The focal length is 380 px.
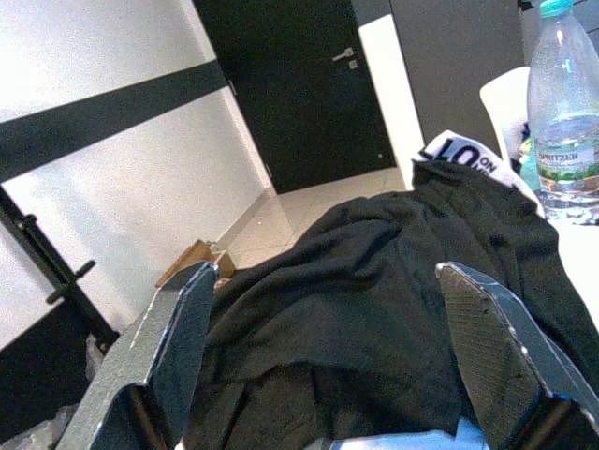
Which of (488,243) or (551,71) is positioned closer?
(488,243)

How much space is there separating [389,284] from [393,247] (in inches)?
1.22

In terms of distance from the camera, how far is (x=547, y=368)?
0.067m

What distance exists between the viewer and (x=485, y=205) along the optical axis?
0.267 metres

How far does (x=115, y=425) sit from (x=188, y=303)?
29 mm

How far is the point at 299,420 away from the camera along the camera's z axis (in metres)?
0.206

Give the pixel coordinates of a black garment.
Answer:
(374,320)

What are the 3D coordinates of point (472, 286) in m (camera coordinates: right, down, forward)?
(0.040, 0.015, 0.090)

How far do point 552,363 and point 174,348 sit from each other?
7.1cm

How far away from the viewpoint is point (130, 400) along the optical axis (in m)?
0.066

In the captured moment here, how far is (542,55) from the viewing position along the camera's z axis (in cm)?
39.1

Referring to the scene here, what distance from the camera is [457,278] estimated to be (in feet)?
0.324

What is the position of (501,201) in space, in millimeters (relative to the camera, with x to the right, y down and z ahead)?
(139, -16, 267)

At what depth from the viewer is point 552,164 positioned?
44.2 cm

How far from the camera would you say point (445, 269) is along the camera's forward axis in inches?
4.23

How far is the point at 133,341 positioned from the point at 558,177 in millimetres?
504

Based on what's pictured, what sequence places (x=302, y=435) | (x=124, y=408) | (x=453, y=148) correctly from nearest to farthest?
(x=124, y=408)
(x=302, y=435)
(x=453, y=148)

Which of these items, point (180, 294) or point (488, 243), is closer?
point (180, 294)
